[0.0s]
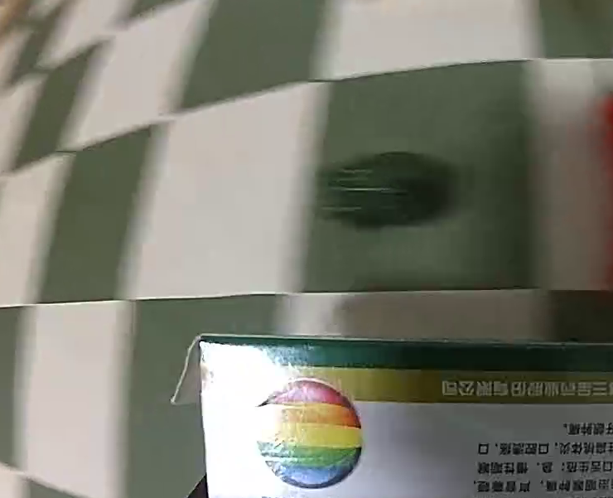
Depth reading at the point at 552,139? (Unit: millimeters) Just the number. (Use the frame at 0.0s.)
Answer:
149
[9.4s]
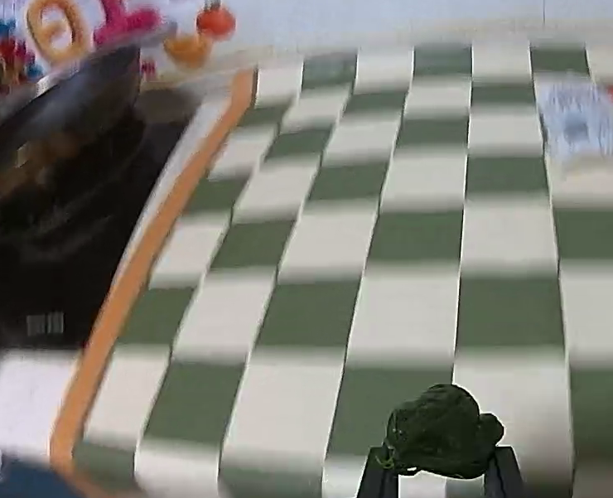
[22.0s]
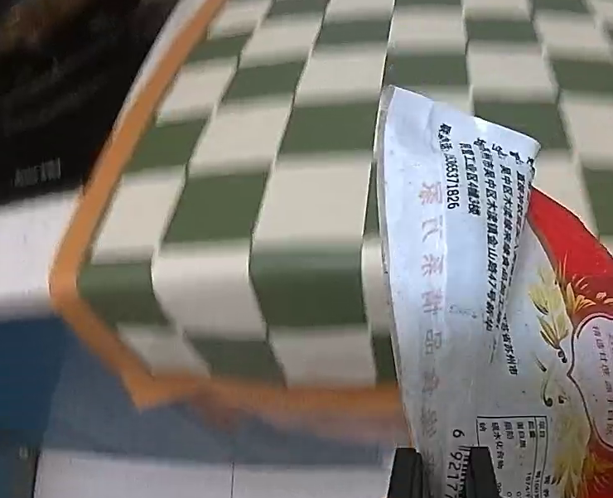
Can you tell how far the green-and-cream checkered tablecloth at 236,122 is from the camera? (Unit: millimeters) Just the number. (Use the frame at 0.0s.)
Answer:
202
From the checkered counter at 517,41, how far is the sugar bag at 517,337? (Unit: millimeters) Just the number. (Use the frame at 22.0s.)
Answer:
393
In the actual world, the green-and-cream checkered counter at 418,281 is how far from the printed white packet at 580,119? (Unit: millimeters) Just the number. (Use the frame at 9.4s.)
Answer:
257
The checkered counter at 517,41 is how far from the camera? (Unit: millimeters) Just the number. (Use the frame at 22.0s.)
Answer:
425
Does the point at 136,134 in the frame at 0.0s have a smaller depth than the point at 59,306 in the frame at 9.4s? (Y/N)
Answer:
Y
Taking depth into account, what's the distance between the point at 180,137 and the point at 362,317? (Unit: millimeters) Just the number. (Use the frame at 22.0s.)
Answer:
217
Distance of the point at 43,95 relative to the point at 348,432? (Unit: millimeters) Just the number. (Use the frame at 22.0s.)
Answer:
510
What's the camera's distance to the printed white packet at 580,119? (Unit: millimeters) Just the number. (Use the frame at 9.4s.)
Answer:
444
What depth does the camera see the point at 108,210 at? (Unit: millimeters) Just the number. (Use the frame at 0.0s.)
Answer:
217
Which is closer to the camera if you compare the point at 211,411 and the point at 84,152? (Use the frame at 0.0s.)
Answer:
point at 211,411
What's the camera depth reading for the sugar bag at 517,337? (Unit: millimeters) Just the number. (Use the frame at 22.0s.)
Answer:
132
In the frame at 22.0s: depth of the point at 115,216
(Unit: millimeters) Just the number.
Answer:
375
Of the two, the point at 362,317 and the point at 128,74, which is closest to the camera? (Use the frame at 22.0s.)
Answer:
point at 362,317
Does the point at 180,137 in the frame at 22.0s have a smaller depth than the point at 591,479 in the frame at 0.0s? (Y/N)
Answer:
N
